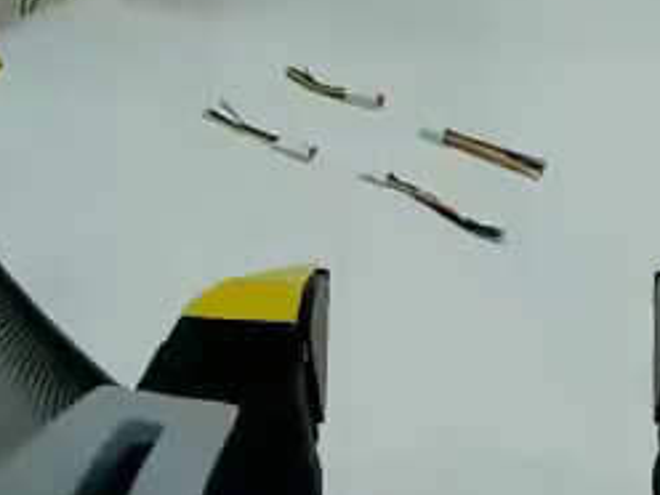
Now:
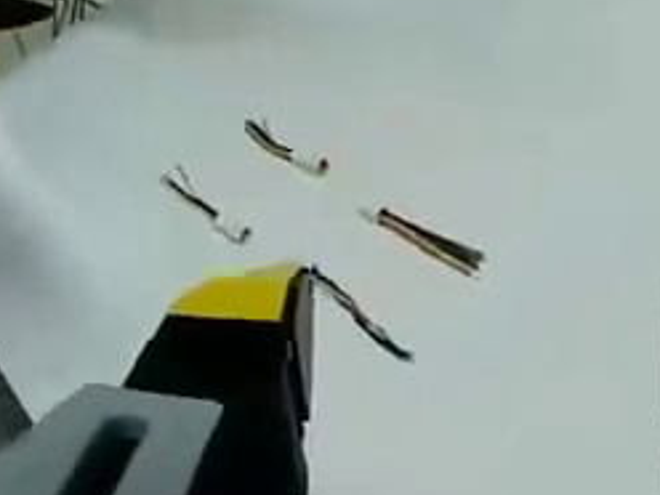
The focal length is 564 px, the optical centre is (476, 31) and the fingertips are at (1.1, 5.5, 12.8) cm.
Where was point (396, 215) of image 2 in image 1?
[462, 135]
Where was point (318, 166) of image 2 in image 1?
[375, 100]
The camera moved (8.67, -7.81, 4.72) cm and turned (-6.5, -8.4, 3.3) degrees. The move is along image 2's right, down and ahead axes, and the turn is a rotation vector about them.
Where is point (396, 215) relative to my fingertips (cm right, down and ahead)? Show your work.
Same point in image 1: (462, 135)
Lens distortion: small
With the camera's turn undone = (462, 135) rotated by (6.5, 8.4, -3.3) degrees = (549, 69)
Shift in x = 549 − 396 = 153 px
Pixels from centre = 549 − 476 = 73 px
Depth = (focal length × move right − pixels from centre × move ahead) / shift = (564 × 8.67 − 73 × 4.72) / 153 = (4889.88 − 344.56) / 153 = 4545.32 / 153 = 29.7 cm
Right of the camera ≈ -4.4 cm
Down from the camera ≈ 10.2 cm
Offset = (right, down, depth) − fingertips = (-4.4, 10.2, 29.7) − (1.1, 5.5, 12.8) = (-5.5, 4.7, 16.9) cm
Is that point where the fingertips would close? no
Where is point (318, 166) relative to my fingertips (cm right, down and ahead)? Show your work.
Same point in image 1: (375, 100)
Lens distortion: small
With the camera's turn undone = (375, 100) rotated by (6.5, 8.4, -3.3) degrees = (461, 38)
Shift in x = 461 − 318 = 143 px
Pixels from centre = 461 − 476 = -15 px
Depth = (focal length × move right − pixels from centre × move ahead) / shift = (564 × 8.67 − (-15) × 4.72) / 143 = (4889.88 − (-70.8)) / 143 = 4960.68 / 143 = 34.7 cm
Right of the camera ≈ -10.3 cm
Down from the camera ≈ 8.7 cm
Offset = (right, down, depth) − fingertips = (-10.3, 8.7, 34.7) − (1.1, 5.5, 12.8) = (-11.4, 3.2, 21.9) cm
Is that point where the fingertips would close? no
